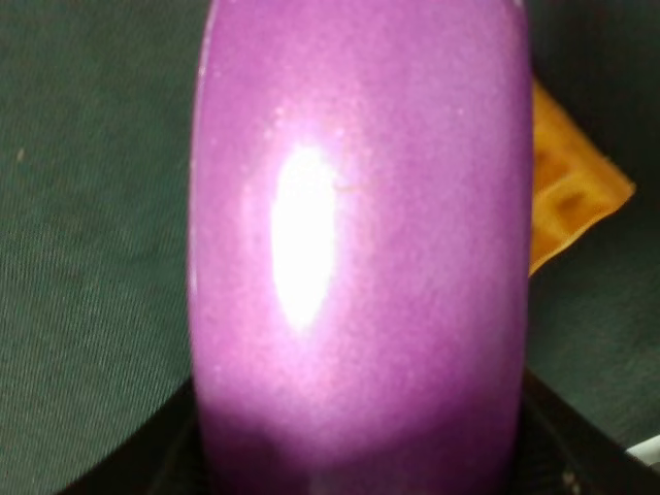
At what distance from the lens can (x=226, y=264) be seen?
0.270 feet

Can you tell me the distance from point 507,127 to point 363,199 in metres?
0.022

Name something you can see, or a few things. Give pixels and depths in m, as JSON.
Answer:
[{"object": "waffle wedge", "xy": [570, 197], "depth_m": 0.273}, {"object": "eggplant", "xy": [361, 248], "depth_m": 0.077}]

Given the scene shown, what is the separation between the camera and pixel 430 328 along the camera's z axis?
0.079m

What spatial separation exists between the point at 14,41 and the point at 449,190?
0.251 metres

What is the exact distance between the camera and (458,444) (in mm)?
84

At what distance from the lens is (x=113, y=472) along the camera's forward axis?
0.273 feet

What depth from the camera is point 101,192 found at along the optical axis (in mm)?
285

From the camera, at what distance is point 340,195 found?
0.250 ft

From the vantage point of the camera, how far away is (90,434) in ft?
1.098

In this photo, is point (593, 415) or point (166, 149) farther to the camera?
point (593, 415)

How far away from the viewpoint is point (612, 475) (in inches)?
3.17

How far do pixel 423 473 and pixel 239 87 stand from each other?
0.182ft

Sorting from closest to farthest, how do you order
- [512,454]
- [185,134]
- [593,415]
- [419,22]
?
[419,22]
[512,454]
[185,134]
[593,415]

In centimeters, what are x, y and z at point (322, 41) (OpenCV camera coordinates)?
(-0.2, -2.5, 7.6)

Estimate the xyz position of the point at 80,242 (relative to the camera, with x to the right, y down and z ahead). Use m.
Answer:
(-0.119, -0.004, 0.295)

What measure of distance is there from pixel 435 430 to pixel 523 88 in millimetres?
46

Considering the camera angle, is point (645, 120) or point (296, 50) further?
point (645, 120)
